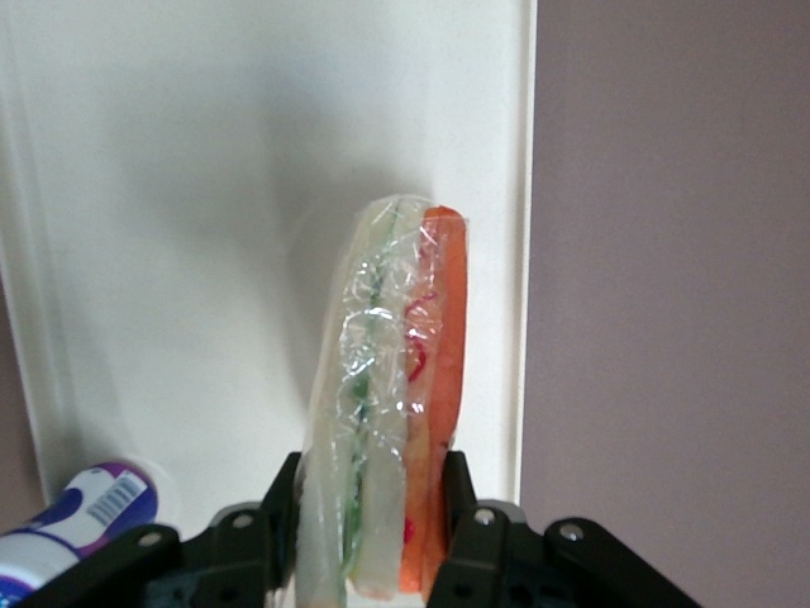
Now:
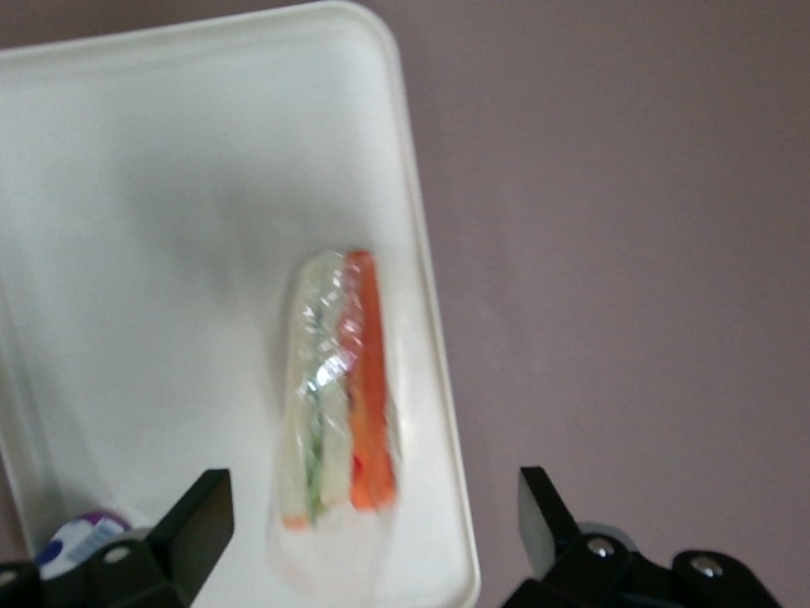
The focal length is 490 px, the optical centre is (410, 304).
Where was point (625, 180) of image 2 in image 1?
[747, 185]
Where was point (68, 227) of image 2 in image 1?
[121, 148]
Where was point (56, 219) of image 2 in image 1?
[108, 137]
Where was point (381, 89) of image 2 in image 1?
[496, 40]
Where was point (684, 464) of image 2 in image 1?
[743, 497]
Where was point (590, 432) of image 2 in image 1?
[652, 451]
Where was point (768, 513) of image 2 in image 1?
out of view
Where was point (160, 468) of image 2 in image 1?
[190, 425]
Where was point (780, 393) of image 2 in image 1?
out of view
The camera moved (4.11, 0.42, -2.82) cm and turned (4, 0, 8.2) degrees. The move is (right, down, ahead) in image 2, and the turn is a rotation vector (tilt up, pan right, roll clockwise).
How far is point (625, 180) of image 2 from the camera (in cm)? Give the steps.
In image 1: (747, 185)
Lens distortion: small
With the camera's turn undone = (747, 185) rotated by (-4, 0, -8.2) degrees = (723, 175)
Disparity in x = 723 - 625 = 98 px
Pixels from centre = 723 - 410 = 313 px
Depth = (focal length * move right - pixels from centre * move ahead) / disparity = (490 * 4.11 - 313 * (-2.82)) / 98 = (2013.9 - (-882.66)) / 98 = 2896.56 / 98 = 29.6 cm
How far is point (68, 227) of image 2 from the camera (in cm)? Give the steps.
In image 1: (121, 148)
Lens distortion: small
With the camera's turn undone = (121, 148) rotated by (-4, 0, -8.2) degrees = (109, 227)
Disparity in x = 109 - 68 = 41 px
Pixels from centre = 109 - 410 = -301 px
Depth = (focal length * move right - pixels from centre * move ahead) / disparity = (490 * 4.11 - (-301) * (-2.82)) / 41 = (2013.9 - 848.82) / 41 = 1165.08 / 41 = 28.4 cm
